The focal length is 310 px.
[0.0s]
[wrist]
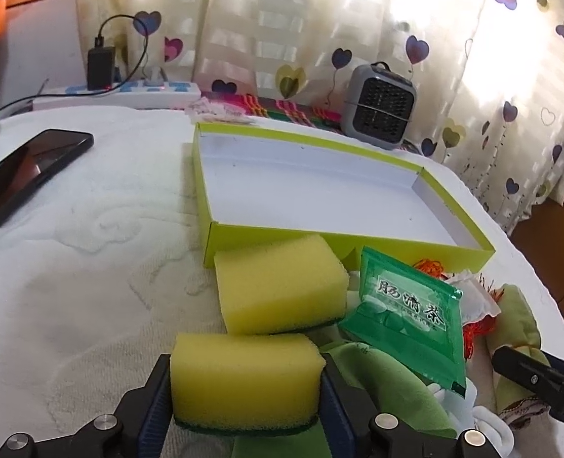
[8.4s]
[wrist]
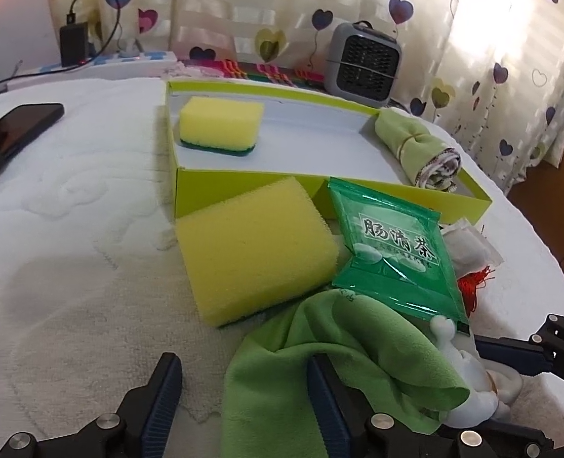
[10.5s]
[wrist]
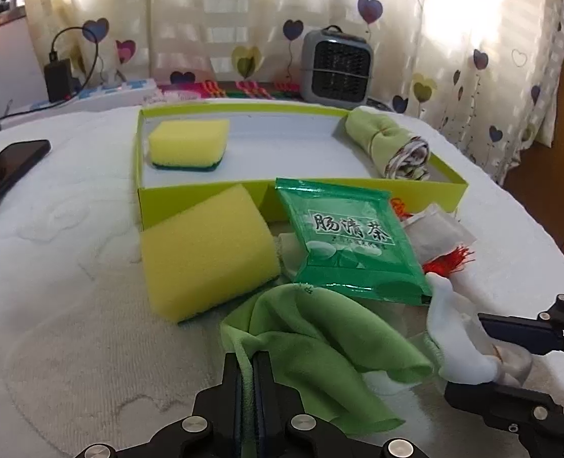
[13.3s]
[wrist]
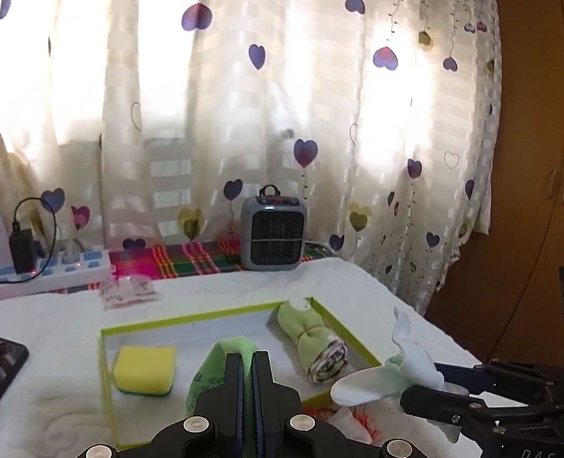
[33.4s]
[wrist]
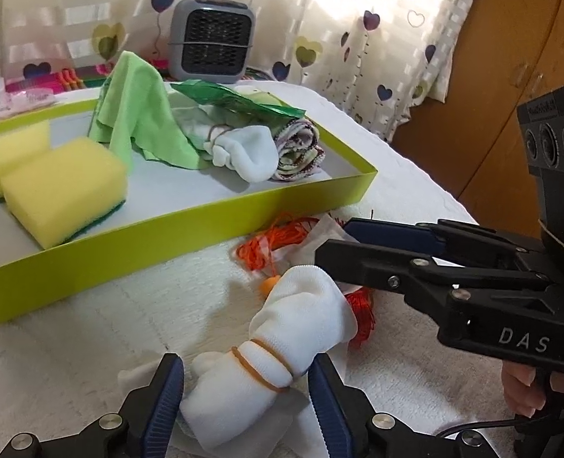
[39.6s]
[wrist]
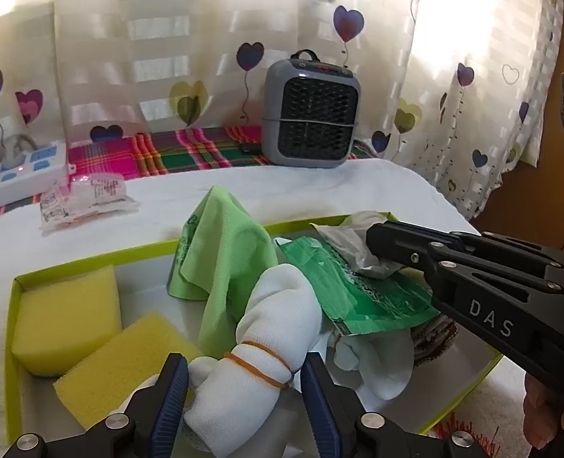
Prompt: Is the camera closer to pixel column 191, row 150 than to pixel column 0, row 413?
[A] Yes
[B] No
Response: [B]

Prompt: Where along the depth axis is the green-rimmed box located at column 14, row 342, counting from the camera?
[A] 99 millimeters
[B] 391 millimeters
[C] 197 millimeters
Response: [A]

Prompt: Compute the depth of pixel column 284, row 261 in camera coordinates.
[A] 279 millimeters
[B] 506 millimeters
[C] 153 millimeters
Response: [C]

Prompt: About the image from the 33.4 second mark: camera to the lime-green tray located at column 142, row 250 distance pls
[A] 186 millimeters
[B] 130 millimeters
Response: [B]

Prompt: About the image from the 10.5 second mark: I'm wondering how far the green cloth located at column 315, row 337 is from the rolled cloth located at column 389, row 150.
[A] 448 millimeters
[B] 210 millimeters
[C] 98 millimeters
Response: [B]

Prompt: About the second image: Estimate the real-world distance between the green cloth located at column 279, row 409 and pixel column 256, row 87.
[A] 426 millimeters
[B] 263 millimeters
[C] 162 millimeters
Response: [B]

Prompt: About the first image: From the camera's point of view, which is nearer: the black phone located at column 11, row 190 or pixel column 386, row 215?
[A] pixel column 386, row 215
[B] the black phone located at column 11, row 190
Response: [B]

